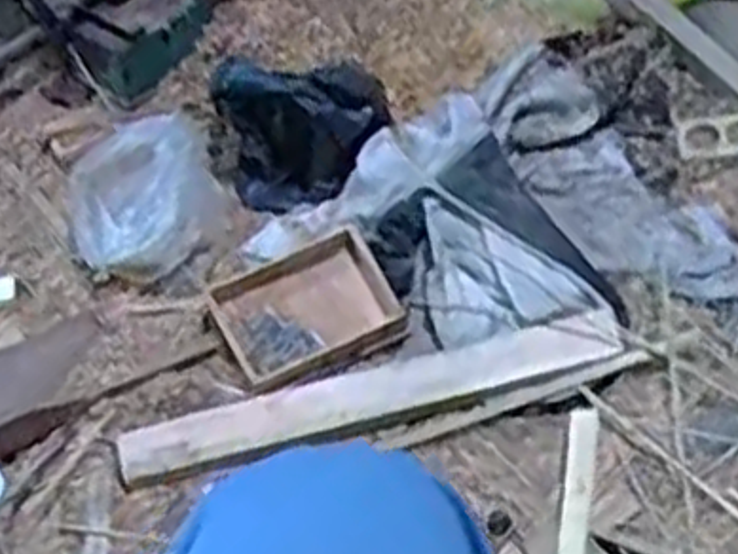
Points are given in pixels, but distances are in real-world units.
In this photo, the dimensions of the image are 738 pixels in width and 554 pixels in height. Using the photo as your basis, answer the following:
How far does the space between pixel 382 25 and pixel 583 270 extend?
43.8cm

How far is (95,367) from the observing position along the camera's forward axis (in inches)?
43.27

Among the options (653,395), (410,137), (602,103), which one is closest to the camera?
(653,395)

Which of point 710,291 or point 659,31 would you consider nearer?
point 710,291

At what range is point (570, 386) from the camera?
1.076 m

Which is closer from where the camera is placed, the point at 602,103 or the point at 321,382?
the point at 321,382

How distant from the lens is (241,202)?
125.4 cm

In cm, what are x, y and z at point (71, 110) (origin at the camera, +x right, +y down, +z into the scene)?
(-32.8, -18.2, 135.6)

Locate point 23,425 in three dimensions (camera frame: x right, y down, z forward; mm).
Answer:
(-307, 133, 1079)

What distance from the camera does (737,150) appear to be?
1.307m

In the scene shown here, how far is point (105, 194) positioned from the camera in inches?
47.52

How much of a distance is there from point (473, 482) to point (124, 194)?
1.483 ft

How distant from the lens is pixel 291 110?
1185 mm

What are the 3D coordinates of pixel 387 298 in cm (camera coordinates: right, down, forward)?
(1.8, 2.1, 112.1)

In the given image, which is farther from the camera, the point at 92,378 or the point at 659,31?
the point at 659,31

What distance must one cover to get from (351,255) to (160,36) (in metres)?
0.383

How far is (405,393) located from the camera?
1.086 m

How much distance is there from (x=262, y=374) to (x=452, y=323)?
7.11 inches

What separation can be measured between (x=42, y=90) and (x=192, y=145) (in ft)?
0.838

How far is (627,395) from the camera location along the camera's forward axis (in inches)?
41.76

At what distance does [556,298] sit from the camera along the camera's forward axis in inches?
43.57

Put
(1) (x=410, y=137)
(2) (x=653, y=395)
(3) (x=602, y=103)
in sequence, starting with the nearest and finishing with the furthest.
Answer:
(2) (x=653, y=395) → (1) (x=410, y=137) → (3) (x=602, y=103)

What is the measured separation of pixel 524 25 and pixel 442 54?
11.9 centimetres
